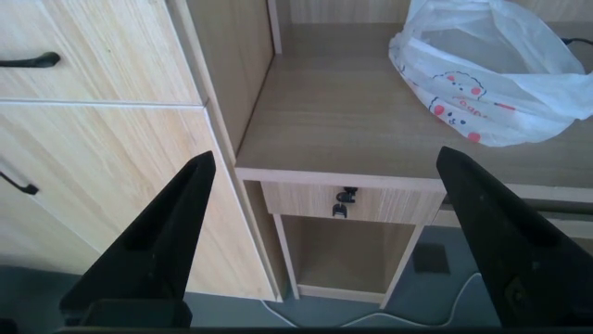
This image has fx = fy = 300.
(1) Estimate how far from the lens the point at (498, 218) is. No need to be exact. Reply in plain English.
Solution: The point at (498, 218) sits about 93 millimetres away.
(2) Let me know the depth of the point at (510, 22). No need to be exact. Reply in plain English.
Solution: It's 504 millimetres away.
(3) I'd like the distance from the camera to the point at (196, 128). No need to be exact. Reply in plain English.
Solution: About 382 millimetres from the camera.
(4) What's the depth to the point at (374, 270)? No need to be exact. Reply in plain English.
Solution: That's 886 millimetres.
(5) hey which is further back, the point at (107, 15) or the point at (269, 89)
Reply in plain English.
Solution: The point at (269, 89), by depth.
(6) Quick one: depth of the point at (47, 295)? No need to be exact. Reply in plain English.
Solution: Roughly 941 millimetres from the viewpoint.
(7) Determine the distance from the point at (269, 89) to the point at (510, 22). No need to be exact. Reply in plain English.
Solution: 421 millimetres or so.
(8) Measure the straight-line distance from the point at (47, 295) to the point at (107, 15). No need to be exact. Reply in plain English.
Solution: Best guess: 1050 millimetres.
